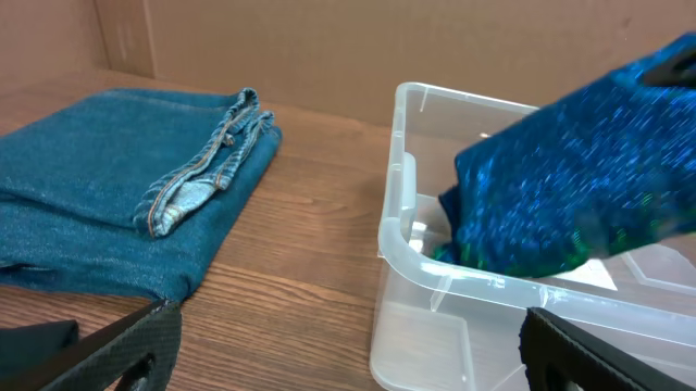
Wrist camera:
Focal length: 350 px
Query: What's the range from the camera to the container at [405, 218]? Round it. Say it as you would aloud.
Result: seven inches
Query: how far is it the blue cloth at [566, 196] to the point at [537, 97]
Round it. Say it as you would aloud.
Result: fifteen inches
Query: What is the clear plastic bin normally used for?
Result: It is used for storing things.
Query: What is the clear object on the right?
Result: Container
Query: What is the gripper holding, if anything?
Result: Nothing
